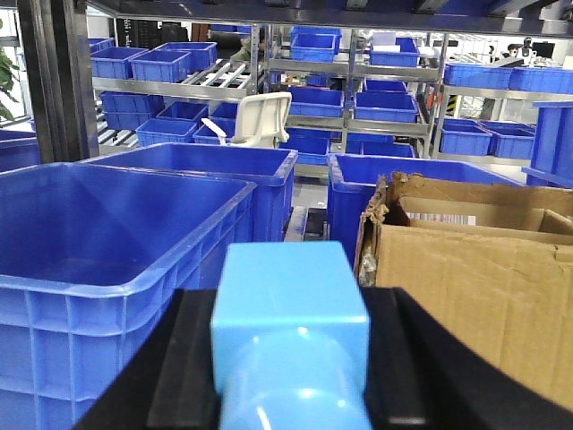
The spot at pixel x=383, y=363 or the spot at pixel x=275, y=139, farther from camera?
In this photo, of the spot at pixel x=383, y=363 and the spot at pixel x=275, y=139, the more distant one is the spot at pixel x=275, y=139.
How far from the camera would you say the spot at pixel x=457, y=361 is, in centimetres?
The camera is separated from the spot at pixel x=457, y=361 by 8 centimetres.
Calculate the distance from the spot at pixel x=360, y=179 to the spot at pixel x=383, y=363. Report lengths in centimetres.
The distance of the spot at pixel x=360, y=179 from the spot at pixel x=383, y=363 is about 98 centimetres.
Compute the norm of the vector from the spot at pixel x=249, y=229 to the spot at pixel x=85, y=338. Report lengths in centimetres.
Between the spot at pixel x=249, y=229 and the spot at pixel x=85, y=338, the distance is 38 centimetres.
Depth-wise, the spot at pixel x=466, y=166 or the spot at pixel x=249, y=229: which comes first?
Depth-wise, of the spot at pixel x=466, y=166 and the spot at pixel x=249, y=229, the nearer is the spot at pixel x=249, y=229.
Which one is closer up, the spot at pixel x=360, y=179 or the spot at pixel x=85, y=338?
Between the spot at pixel x=360, y=179 and the spot at pixel x=85, y=338, the one that comes first in depth is the spot at pixel x=85, y=338.
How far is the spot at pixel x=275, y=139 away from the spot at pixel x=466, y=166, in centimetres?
A straight line from the spot at pixel x=275, y=139 to the spot at pixel x=466, y=166 would be 152 centimetres long.
